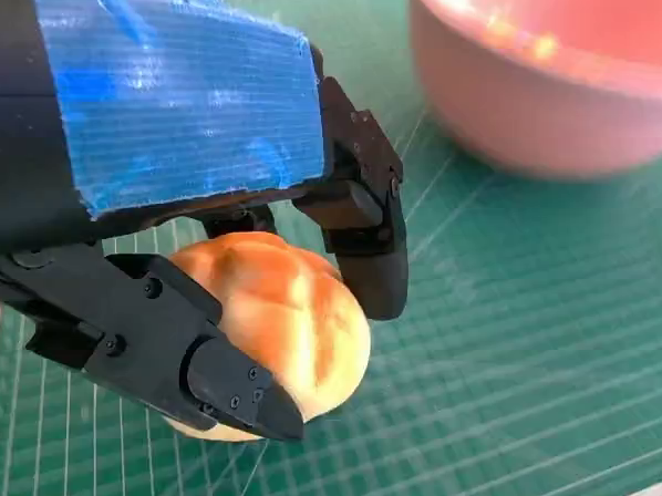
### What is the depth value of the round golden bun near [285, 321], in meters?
Somewhere near 0.117 m.

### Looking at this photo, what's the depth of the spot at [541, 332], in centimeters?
About 21.0 cm from the camera.

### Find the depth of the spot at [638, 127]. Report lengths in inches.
Maybe 7.6 in.

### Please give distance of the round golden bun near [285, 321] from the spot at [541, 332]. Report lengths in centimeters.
My estimate is 14.8 cm.

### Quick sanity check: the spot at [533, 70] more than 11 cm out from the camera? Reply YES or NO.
YES

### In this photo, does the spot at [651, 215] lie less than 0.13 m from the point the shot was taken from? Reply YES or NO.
NO

